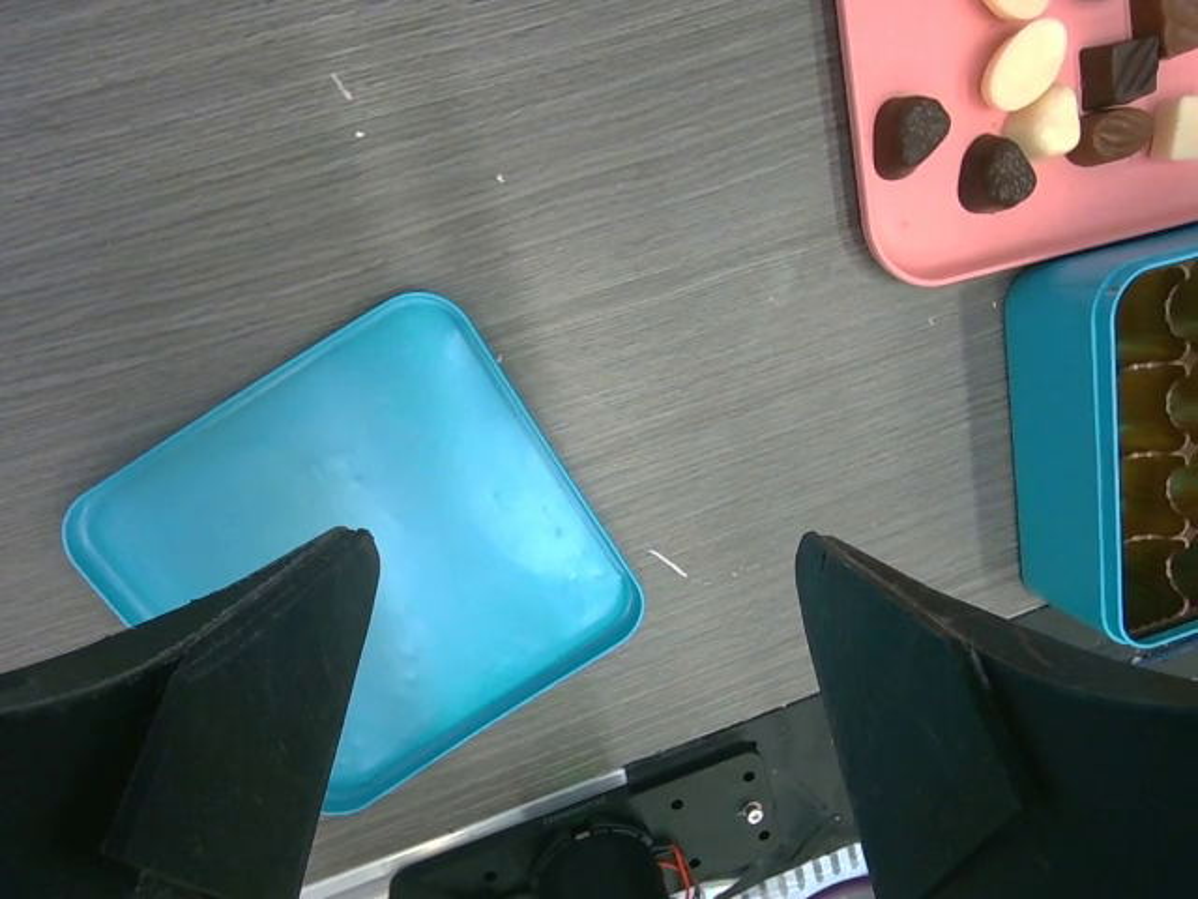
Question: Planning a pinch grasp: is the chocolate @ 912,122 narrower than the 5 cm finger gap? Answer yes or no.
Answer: Yes.

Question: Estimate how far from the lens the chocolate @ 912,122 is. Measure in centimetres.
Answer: I'd estimate 30 cm.

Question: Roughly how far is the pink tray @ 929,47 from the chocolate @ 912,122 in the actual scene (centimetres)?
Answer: 4 cm

